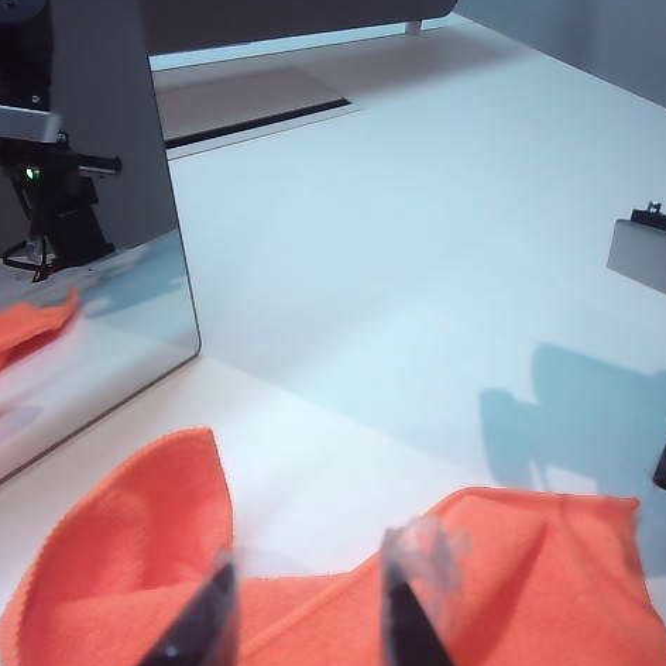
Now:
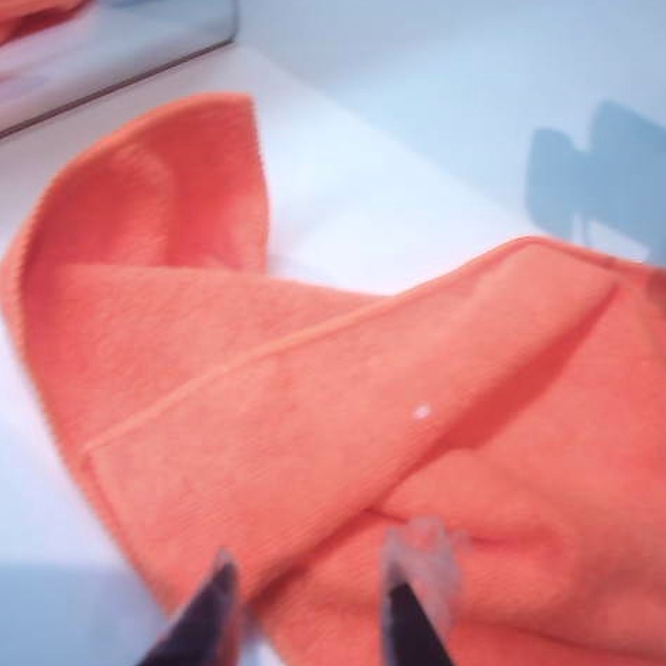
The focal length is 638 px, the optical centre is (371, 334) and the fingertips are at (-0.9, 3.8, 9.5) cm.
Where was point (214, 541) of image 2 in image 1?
out of view
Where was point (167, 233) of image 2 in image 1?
[144, 557]
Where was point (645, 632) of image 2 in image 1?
out of view
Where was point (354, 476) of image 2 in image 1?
out of view
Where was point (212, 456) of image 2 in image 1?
out of view
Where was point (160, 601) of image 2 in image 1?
out of view
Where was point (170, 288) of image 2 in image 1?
[147, 611]
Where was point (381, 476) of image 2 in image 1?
out of view
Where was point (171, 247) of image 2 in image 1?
[148, 567]
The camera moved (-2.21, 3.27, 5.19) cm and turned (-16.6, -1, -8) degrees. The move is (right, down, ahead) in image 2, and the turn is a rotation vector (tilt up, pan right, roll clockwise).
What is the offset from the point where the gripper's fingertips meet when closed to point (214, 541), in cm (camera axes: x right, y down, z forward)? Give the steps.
Same point in image 1: out of view, so can't triangulate
Depth by eye ≈ 17.3 cm
Right of the camera = (x − centre x) × depth ÷ focal length = (214 − 371) × 17.3 ÷ 638 = -4.3 cm
Down from the camera = (y − centre y) × depth ÷ focal length = (541 − 334) × 17.3 ÷ 638 = 5.6 cm
Offset = (right, down, depth) − fingertips = (-4.3, 5.6, 17.3) − (-0.9, 3.8, 9.5) = (-3.4, 1.8, 7.8) cm
Between the fingers? no
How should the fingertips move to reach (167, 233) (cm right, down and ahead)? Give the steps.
Same point in image 1: (144, 557)
Lens distortion: small
Corrected for the turn = (144, 557) rotated by (16.6, 1, 8) degrees = (152, 333)
Disparity in y = 333 − 233 = 100 px
Pixels from centre = 333 − 334 = -1 px
Depth = (focal length × move down − pixels from centre × move ahead) ÷ disparity = (638 × 3.27 − (-1) × 5.19) ÷ 100 = (2086.26 − (-5.19)) ÷ 100 = 2091.45 ÷ 100 = 20.9 cm
Right of the camera = (x − centre x) × depth ÷ focal length = (167 − 371) × 20.9 ÷ 638 = -6.7 cm
Down from the camera = (y − centre y) × depth ÷ focal length = (233 − 334) × 20.9 ÷ 638 = -3.3 cm
Offset = (right, down, depth) − fingertips = (-6.7, -3.3, 20.9) − (-0.9, 3.8, 9.5) = (-5.8, -7.1, 11.4) cm
Between the fingers? no
